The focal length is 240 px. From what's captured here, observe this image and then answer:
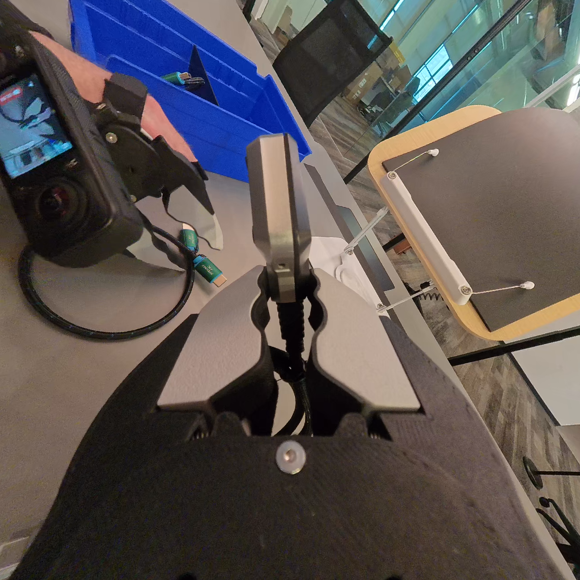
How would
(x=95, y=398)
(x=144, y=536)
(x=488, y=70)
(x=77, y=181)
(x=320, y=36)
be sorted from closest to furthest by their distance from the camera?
(x=144, y=536)
(x=77, y=181)
(x=95, y=398)
(x=320, y=36)
(x=488, y=70)

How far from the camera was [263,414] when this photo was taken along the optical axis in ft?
0.824

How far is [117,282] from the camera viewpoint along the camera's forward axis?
23.2 cm

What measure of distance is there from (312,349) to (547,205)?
46.9cm

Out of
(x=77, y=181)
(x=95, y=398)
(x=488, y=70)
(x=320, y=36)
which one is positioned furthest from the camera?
(x=488, y=70)

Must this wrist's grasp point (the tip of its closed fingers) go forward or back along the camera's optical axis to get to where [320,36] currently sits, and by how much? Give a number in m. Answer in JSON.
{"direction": "forward", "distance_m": 0.972}

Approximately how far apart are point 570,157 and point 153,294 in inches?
24.19

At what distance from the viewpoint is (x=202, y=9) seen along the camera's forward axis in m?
0.728

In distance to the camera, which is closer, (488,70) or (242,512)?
(242,512)

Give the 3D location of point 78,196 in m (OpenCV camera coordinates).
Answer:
(-0.090, -0.040, 0.103)

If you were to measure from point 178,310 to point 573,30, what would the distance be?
5758mm

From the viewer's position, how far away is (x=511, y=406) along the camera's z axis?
2.799 meters

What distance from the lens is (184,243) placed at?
11.34 inches

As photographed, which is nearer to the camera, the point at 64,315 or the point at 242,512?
the point at 242,512

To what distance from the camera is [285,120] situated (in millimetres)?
445

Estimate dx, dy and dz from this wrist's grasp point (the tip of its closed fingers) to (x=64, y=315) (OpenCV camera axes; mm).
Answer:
(-183, 31, 54)

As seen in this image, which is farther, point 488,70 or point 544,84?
point 488,70

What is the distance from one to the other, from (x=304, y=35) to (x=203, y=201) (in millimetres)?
1480

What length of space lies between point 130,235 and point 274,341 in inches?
8.77

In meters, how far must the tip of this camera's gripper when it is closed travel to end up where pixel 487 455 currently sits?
0.110

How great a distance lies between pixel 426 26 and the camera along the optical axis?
447.8 cm

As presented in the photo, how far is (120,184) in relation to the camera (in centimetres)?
12.1

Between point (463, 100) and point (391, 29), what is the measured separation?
2.040m

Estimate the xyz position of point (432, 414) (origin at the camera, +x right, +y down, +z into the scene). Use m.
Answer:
(0.036, 0.031, 0.061)

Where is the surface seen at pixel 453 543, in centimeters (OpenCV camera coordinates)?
(2.6, 4.1, 3.9)

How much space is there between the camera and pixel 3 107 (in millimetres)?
110

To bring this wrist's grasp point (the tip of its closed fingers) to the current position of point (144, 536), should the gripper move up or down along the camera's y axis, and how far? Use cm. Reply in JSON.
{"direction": "down", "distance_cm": 5.0}
